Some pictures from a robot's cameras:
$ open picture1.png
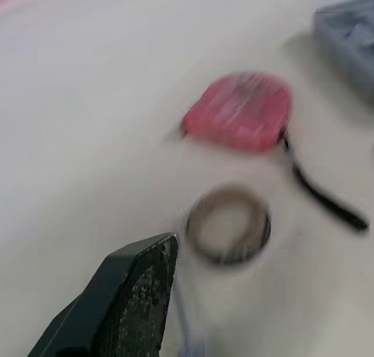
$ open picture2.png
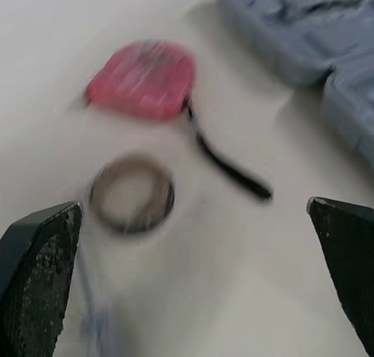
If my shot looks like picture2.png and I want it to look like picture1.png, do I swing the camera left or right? Left
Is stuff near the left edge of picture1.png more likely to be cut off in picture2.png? Yes
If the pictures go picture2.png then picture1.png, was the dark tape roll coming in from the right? No
